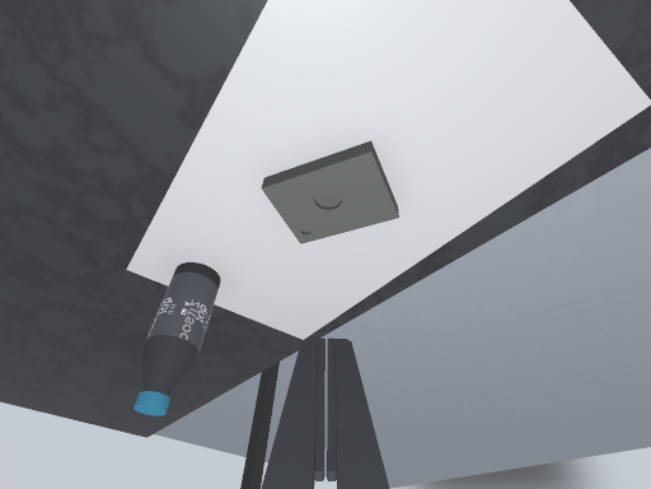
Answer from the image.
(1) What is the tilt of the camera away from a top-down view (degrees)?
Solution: 48°
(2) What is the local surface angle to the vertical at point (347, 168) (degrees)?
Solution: 89°
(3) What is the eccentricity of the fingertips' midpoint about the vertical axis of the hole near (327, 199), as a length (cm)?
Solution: 12 centimeters
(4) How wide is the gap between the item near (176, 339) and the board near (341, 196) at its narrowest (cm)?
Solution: 13 centimeters
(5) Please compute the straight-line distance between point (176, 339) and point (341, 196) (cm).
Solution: 22 centimeters
